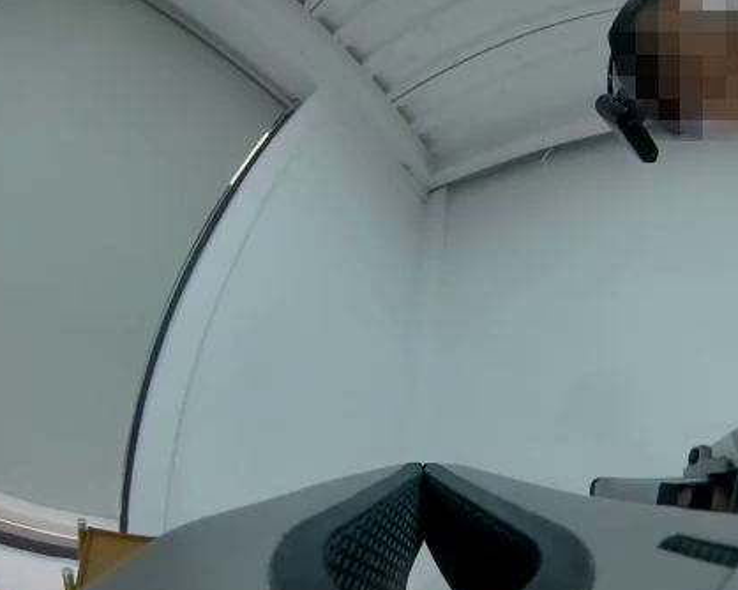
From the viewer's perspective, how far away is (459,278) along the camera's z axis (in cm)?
141.4

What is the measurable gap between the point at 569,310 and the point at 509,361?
0.349 meters

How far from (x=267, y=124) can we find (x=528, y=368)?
1.682 meters

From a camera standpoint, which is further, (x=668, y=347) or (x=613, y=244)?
(x=613, y=244)

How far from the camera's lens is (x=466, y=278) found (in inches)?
54.32

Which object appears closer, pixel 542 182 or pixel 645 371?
pixel 645 371

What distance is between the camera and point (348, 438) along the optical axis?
3.379 ft

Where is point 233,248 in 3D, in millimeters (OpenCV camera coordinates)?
(-456, -163, 892)

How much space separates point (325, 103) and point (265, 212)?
0.772 meters

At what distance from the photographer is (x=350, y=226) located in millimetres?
1290

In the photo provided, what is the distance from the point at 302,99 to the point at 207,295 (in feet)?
3.932

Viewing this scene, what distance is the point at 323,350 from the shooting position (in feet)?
3.470

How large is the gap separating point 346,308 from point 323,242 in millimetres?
297

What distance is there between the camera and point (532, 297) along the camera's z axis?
107.6cm

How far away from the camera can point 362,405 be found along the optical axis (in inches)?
44.01

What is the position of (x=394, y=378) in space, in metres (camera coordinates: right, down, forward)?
(0.121, 0.420, 1.288)

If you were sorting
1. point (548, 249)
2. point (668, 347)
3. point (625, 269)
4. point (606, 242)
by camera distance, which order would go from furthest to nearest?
1. point (548, 249)
2. point (606, 242)
3. point (625, 269)
4. point (668, 347)

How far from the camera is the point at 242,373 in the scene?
82.8 cm

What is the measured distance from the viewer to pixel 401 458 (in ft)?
3.724

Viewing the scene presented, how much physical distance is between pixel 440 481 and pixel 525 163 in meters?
1.956

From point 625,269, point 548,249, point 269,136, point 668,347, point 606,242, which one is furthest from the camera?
point 269,136

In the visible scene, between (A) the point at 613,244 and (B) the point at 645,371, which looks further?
(A) the point at 613,244

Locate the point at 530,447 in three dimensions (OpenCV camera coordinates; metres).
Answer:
(0.602, 0.580, 0.788)
